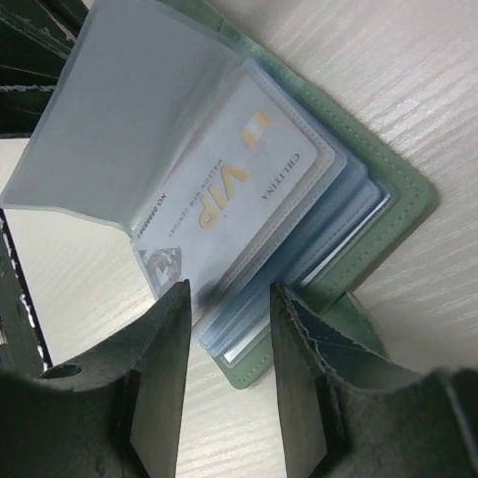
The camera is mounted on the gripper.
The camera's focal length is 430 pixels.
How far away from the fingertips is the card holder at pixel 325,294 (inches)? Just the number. 1.3
